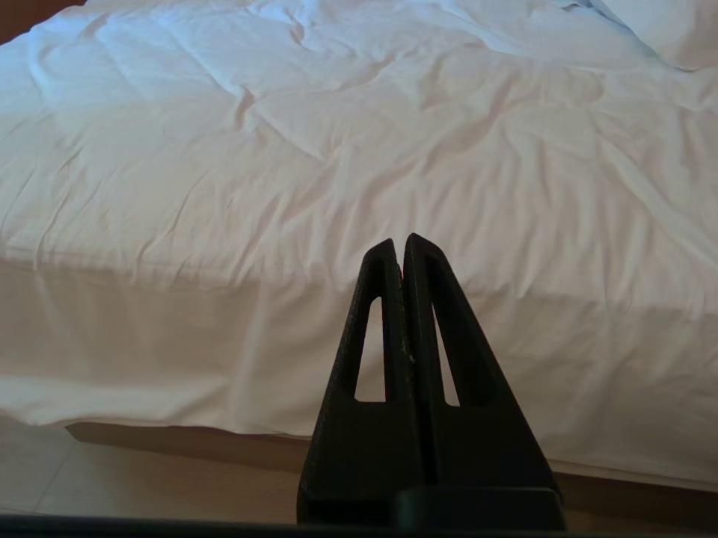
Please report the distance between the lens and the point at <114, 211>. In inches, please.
18.6 inches
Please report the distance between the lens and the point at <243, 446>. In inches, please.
31.8 inches
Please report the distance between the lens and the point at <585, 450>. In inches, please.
19.1 inches
